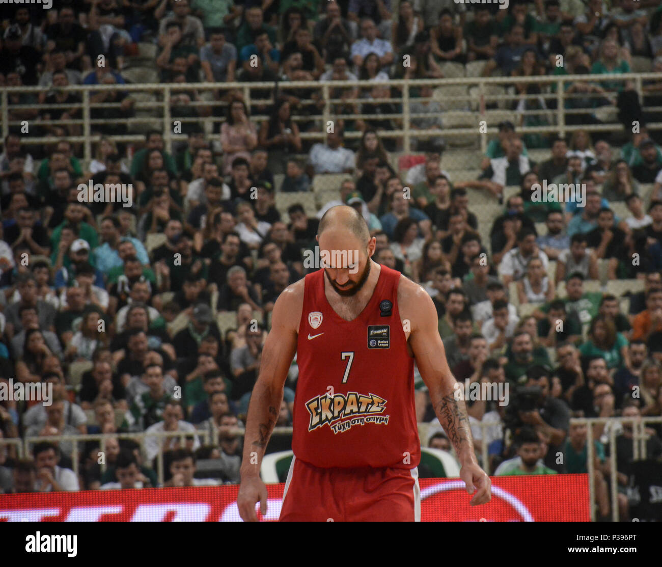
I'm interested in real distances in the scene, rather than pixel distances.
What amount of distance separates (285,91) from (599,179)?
2707 millimetres

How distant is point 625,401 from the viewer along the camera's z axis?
6227 millimetres

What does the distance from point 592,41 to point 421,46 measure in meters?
1.51

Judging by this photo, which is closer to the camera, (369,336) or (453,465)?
(369,336)

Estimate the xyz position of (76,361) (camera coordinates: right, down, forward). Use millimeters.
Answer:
(-1802, 555, 6324)

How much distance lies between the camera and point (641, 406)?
6250mm

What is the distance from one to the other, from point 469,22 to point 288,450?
437 centimetres

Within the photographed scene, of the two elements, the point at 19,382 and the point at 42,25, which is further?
the point at 42,25

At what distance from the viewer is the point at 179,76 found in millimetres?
7660

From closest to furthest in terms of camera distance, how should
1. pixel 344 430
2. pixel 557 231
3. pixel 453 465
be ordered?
pixel 344 430, pixel 453 465, pixel 557 231

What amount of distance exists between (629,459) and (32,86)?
18.3ft

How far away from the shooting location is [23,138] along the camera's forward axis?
727 cm

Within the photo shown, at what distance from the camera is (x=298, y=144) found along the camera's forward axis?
7359 millimetres

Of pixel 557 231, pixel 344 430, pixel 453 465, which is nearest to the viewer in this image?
pixel 344 430

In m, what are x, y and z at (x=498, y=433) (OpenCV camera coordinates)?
(1.12, 1.01, 5.98)

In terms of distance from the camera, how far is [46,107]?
24.3ft

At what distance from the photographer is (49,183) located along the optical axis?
279 inches

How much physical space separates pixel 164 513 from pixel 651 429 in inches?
128

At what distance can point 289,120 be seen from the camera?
24.3ft

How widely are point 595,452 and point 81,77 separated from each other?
203 inches

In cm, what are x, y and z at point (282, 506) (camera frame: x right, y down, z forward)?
(-18, 82, 329)

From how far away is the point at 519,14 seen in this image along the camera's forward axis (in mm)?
7980

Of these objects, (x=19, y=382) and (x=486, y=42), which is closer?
(x=19, y=382)
